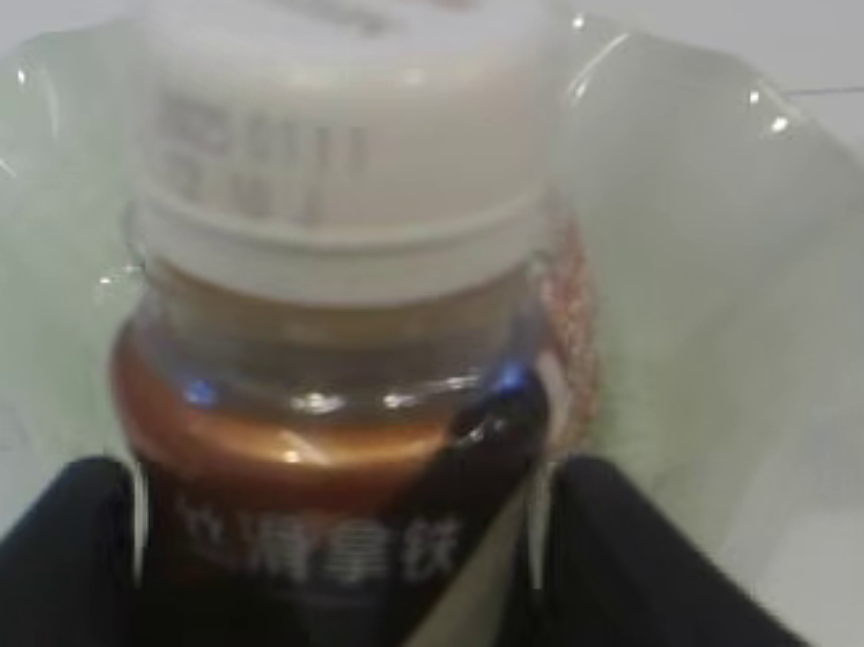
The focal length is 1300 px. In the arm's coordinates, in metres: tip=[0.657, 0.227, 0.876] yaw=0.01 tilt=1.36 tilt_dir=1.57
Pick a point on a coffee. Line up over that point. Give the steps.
Coffee: at (342, 413)
Going straight down, the gripper lands at: (339, 550)
Offset right in the image ≈ -0.002 m
Offset up in the image ≈ -0.008 m (as if seen from straight overhead; perspective puts the point's pixel above the landing spot)
Image right, in the arm's axes = (cos(yaw), sin(yaw)) = (cos(0.01), sin(0.01)) = (1.000, 0.010)
Image up, in the arm's axes = (-sin(yaw), cos(yaw)) = (-0.010, 1.000)
Move = offset right × image right + offset up × image up = -0.002 × (1.000, 0.010) + (-0.008) × (-0.010, 1.000) = (-0.002, -0.008) m
Goal = tip + move = (0.657, 0.227) + (-0.002, -0.008) = (0.655, 0.219) m
Distance to move = √((-0.002)² + (-0.008)²) = 0.008 m
Lined up already (within 0.02 m)? 0.008 < 0.02, so yes
